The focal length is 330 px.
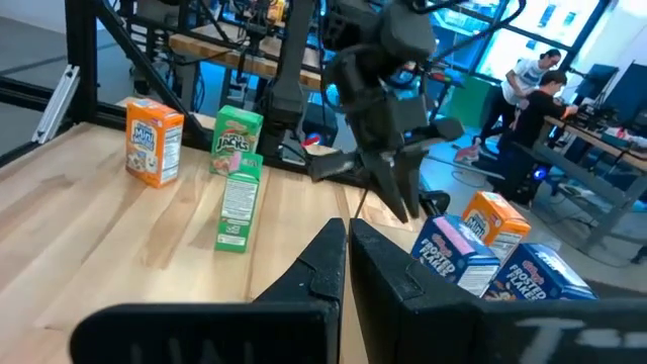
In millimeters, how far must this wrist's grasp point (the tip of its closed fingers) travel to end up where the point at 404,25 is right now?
283

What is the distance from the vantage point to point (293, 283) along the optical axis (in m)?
0.065

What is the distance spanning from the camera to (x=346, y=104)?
0.386 metres

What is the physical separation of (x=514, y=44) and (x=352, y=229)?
17.162 ft

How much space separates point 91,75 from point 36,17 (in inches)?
162.03

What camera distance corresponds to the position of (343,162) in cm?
35.7

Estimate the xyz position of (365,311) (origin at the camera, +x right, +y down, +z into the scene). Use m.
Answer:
(0.011, 0.033, 0.084)

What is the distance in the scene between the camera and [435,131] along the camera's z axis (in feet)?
1.242

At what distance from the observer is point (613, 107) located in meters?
2.998

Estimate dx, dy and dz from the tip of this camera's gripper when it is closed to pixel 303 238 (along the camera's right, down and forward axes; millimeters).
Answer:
(-42, 74, 421)

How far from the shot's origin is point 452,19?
13.887 feet

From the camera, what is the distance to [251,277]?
0.427 m

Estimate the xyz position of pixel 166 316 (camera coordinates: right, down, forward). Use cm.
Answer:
(-1.7, 1.4, 3.5)

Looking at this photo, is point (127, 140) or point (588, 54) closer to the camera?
point (127, 140)

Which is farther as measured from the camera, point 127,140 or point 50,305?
point 127,140

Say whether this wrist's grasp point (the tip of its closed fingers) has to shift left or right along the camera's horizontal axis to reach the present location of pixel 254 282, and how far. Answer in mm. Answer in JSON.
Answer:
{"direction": "left", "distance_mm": 98}

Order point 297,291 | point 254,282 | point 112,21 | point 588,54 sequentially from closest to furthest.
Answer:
point 297,291
point 254,282
point 112,21
point 588,54

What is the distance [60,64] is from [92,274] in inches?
139.22

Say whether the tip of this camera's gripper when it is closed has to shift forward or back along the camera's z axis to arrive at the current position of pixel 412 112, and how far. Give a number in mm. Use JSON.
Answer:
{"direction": "forward", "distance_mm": 229}

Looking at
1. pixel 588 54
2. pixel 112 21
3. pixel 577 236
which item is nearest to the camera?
pixel 112 21

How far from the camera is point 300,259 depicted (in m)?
0.076

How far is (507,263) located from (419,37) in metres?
0.270

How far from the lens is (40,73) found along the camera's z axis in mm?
2711

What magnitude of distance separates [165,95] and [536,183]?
3.403 m

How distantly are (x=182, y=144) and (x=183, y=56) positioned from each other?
135.8cm

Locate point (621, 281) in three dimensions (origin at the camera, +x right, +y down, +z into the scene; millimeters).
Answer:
(2109, 718, 2318)

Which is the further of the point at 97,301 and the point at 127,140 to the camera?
the point at 127,140
